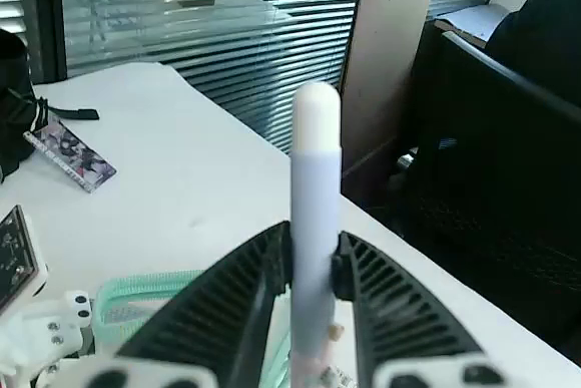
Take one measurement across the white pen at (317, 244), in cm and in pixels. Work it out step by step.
Actual size ≈ 1.2 cm
Edge pixels: (293, 244), (337, 244)
Apparent size = 337 - 293 = 44 px
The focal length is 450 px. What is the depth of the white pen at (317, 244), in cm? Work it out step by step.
Depth = focal length * actual size / apparent size = 450 * 1.2 / 44 = 12.3 cm
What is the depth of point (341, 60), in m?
1.21
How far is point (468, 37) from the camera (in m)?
1.38
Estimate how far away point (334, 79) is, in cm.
122.4
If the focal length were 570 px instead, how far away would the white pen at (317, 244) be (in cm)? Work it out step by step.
Depth = focal length * actual size / apparent size = 570 * 1.2 / 44 = 15.5 cm
